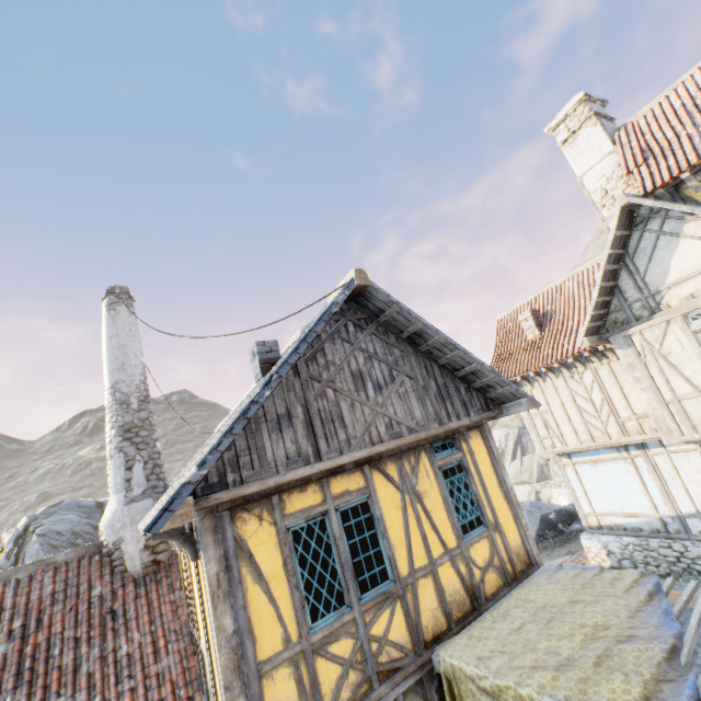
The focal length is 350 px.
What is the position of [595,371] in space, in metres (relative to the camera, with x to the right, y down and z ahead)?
(7.85, 0.68, 11.23)

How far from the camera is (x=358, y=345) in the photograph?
633 cm

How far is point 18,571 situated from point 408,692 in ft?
25.1

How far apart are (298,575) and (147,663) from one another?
3960 millimetres

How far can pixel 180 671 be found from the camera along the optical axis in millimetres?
5980

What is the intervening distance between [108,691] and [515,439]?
4879cm

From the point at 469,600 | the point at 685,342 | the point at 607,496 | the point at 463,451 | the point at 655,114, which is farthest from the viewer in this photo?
the point at 607,496

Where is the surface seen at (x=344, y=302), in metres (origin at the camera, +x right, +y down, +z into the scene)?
(-0.11, -0.89, 6.55)

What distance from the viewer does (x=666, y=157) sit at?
8.77m

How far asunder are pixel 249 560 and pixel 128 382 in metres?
6.43

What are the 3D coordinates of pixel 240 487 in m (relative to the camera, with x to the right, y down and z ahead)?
(-1.41, 1.76, 4.48)

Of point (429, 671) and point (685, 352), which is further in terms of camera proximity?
point (685, 352)

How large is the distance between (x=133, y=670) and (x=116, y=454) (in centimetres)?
417

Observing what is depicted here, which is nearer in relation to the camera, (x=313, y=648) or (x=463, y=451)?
(x=313, y=648)

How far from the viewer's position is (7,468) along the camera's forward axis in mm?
73875

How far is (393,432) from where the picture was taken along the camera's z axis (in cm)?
596

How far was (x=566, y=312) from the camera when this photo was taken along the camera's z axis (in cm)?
1274

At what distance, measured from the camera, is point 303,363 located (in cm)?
565

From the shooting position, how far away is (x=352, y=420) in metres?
5.71

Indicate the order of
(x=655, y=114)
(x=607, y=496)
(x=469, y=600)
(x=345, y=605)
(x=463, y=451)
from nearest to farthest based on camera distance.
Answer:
(x=345, y=605), (x=469, y=600), (x=463, y=451), (x=655, y=114), (x=607, y=496)

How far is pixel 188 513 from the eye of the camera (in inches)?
142

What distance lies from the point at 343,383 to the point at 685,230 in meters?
9.05

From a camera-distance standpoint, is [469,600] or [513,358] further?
[513,358]
